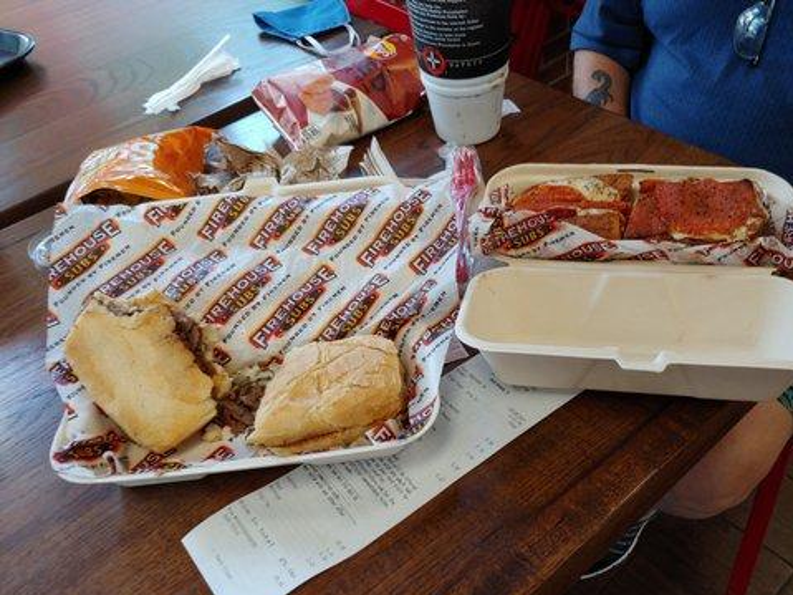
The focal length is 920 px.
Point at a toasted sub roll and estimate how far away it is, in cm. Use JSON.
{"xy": [330, 395], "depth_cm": 65.7}
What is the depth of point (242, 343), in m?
0.739
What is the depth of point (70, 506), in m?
0.659
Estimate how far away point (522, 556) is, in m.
0.599
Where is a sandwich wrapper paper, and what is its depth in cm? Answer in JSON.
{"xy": [262, 299], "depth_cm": 75.9}
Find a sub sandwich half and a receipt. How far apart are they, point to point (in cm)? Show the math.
Sub sandwich half: at (146, 368), depth ~ 68.5 cm
Receipt: at (356, 496), depth ~ 64.4 cm
Offset across the image ~ 18.4 cm
Depth offset = 68.5 - 64.4 = 4.1 cm
Total distance = sqrt(offset across the image**2 + depth offset**2) = sqrt(18.4**2 + 4.1**2) = 18.9 cm
